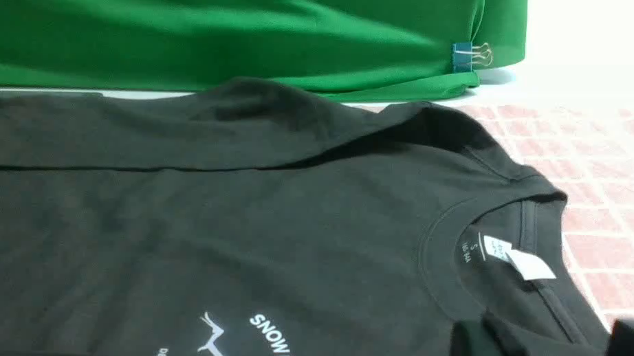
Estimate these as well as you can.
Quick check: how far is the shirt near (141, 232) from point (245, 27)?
Approx. 29.8cm

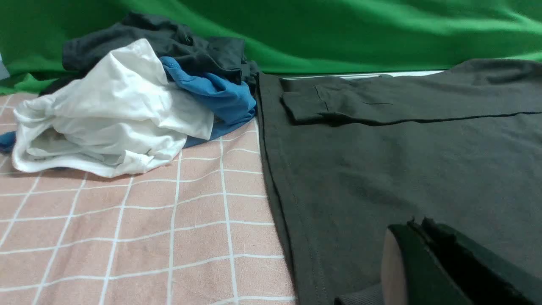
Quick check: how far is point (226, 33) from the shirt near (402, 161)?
Approx. 34.1cm

